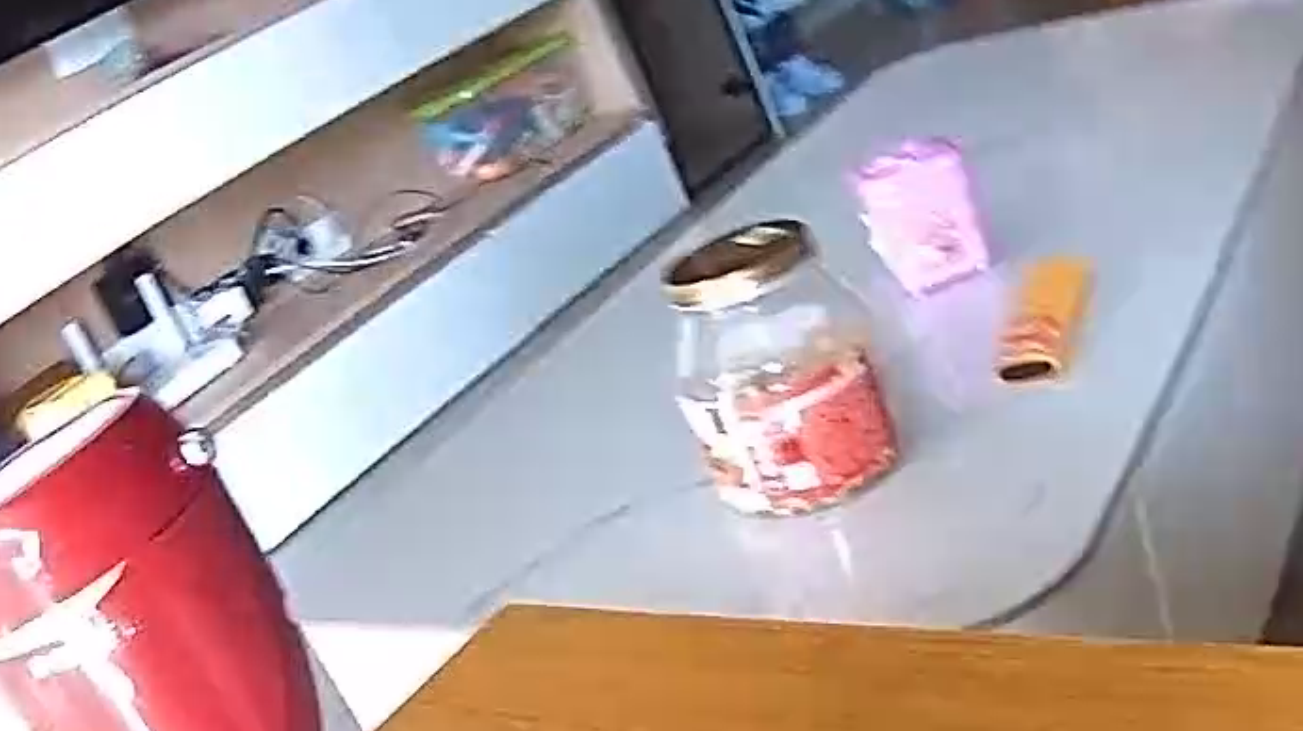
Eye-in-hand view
[request] Looking at the jar, how wide is it? No need to be exact. Say it as you would aloud.
[reply] One hundred eight millimetres
[request] What is the longest dimension of the jar? No need to be exact. Say it as you would aloud.
[reply] One hundred sixty-one millimetres
[request] For the jar and the small pink box, whose distance to the camera is larger?
[reply] The small pink box
[request] What's the depth of the orange packet in this frame? No need to be exact. Say it as you would aloud.
[reply] Eight hundred fifty-six millimetres
